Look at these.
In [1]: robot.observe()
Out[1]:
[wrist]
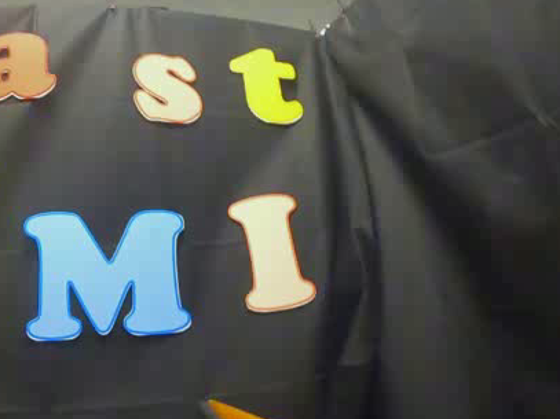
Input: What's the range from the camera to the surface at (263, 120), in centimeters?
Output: 113.9cm
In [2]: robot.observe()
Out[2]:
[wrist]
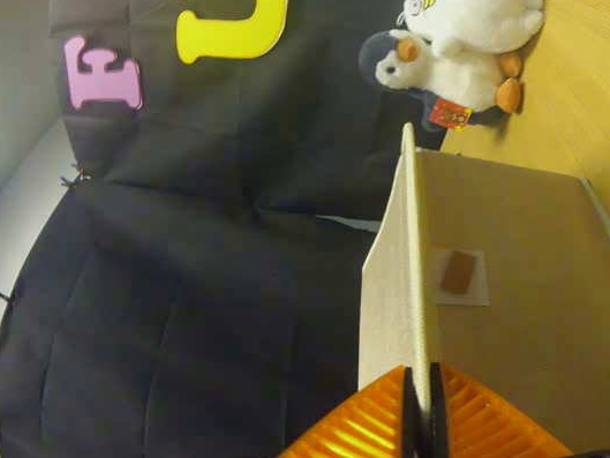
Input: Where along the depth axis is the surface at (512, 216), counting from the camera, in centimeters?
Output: 21.5cm
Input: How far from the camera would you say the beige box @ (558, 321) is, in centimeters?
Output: 16.5cm
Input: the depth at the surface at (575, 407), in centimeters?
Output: 13.2cm
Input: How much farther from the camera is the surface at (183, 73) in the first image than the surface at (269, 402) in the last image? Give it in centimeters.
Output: 24.2cm
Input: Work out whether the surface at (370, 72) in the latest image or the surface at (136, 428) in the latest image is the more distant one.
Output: The surface at (136, 428) in the latest image
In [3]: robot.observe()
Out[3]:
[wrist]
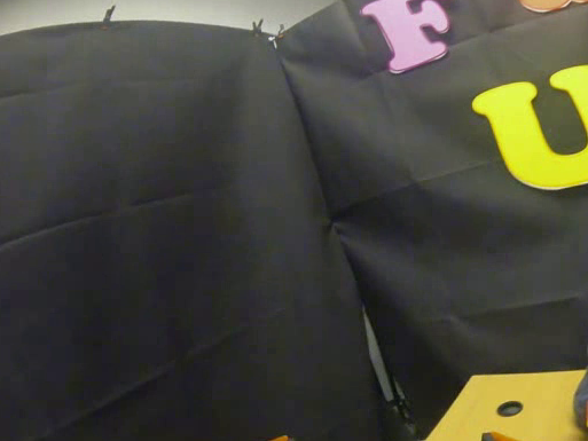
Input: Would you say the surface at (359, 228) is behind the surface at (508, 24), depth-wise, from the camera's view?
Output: Yes
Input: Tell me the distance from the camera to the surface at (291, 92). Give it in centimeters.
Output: 113.2cm
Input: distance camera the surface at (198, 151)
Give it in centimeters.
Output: 88.5cm
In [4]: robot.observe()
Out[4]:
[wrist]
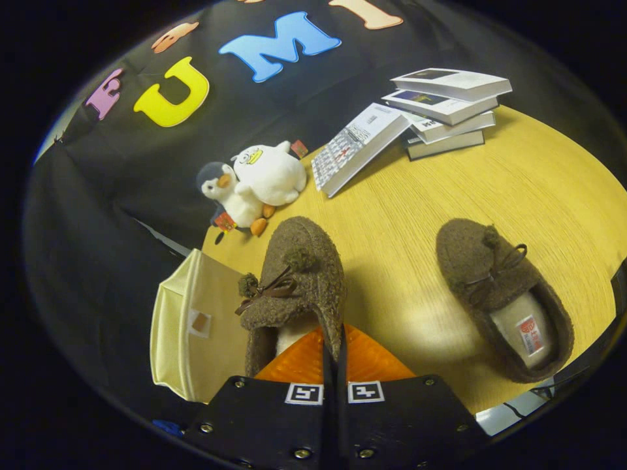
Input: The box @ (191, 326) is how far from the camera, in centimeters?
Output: 21.0cm
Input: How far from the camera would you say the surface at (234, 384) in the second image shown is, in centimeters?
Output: 86.5cm
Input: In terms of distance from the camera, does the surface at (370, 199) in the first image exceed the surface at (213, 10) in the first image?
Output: No
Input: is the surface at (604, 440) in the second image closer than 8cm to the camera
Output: No
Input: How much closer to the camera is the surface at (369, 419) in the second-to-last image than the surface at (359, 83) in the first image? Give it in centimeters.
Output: 26.5cm
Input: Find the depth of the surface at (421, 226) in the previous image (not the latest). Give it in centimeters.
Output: 92.0cm
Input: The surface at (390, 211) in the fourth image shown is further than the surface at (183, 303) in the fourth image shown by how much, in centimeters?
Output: 11.8cm
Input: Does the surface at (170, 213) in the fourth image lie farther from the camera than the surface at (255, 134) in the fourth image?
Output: Yes
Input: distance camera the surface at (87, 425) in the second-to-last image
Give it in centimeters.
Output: 55.3cm
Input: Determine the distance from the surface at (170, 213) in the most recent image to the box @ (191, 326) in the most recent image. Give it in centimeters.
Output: 87.1cm
